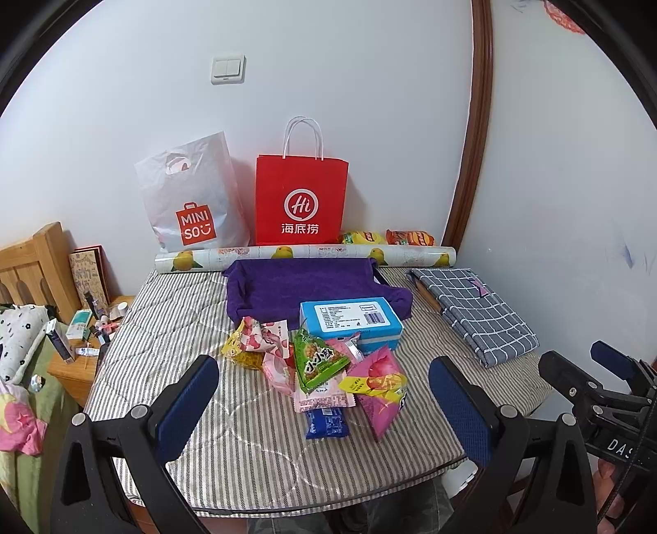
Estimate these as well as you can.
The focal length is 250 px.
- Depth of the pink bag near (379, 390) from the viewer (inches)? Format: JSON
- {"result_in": 11.4}
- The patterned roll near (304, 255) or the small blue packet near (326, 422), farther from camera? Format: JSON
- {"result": "patterned roll"}
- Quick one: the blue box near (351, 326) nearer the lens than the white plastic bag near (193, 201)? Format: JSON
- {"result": true}
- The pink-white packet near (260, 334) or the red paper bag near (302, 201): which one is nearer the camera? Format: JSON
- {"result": "pink-white packet"}
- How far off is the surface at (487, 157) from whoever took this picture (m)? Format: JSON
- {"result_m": 0.651}
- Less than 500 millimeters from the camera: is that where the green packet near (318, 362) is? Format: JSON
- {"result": true}
